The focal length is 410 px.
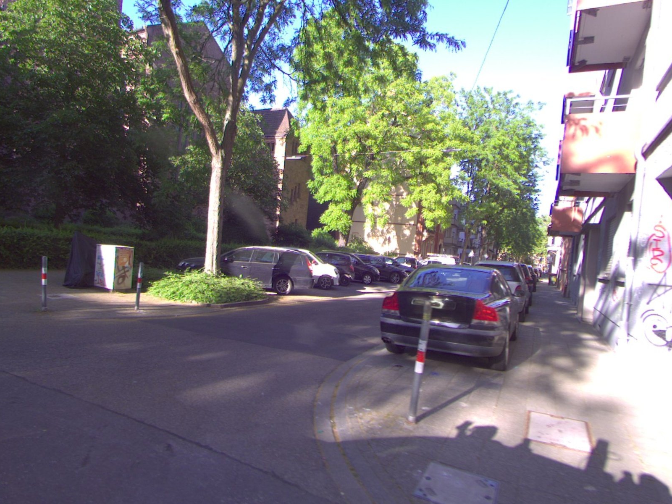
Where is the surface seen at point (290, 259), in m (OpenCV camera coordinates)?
(-1.55, 0.26, 14.19)

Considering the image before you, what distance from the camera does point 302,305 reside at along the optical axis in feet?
39.7

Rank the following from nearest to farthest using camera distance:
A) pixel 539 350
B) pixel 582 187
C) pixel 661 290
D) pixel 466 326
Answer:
pixel 466 326 < pixel 661 290 < pixel 539 350 < pixel 582 187

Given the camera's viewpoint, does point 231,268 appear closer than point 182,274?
No

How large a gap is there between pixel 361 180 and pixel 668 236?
36262 mm

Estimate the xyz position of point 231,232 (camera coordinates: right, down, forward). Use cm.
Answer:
(-610, -111, 2414)

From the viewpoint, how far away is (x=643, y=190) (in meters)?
6.48

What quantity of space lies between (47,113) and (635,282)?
1784cm

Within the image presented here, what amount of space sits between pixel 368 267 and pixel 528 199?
41355 millimetres

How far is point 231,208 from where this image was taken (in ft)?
82.7

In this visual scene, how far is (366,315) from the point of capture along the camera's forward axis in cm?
1072

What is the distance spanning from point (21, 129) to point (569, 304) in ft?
73.5

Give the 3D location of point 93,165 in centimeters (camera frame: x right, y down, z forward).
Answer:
(-842, -287, 1452)

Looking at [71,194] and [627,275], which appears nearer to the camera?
[627,275]

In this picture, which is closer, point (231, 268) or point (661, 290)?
point (661, 290)

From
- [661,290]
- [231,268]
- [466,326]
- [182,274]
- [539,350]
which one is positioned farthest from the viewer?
[231,268]

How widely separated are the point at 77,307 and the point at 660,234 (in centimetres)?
1005

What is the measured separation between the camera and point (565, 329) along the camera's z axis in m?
10.0

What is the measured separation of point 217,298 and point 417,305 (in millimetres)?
6268

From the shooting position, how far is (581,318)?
11880 millimetres

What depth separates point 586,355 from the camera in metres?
7.09

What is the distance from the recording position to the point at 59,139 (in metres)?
14.0

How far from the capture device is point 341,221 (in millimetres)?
39643
